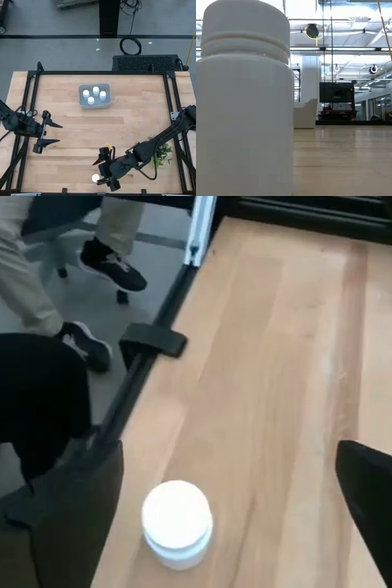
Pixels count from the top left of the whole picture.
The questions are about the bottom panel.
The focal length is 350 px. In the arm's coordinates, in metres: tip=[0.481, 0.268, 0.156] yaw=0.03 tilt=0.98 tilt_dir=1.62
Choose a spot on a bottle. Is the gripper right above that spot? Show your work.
Bottle: at (175, 520)
Spot straight below the gripper: (216, 554)
Offset right in the image ~ -0.023 m
Offset up in the image ~ 0.003 m
Image right, in the arm's axes = (cos(yaw), sin(yaw)) = (cos(0.03), sin(0.03)) = (1.000, 0.030)
Image up, in the arm's axes = (-sin(yaw), cos(yaw)) = (-0.030, 1.000)
Move = offset right * image right + offset up * image up = -0.023 * (1.000, 0.030) + 0.003 * (-0.030, 1.000) = (-0.023, 0.002) m
Goal = tip + move = (0.481, 0.268) + (-0.023, 0.002) = (0.458, 0.270) m
Distance to move = sqrt((-0.023)**2 + 0.002**2) = 0.023 m
Lined up (within 0.02 m)? 0.023 >= 0.02, so no
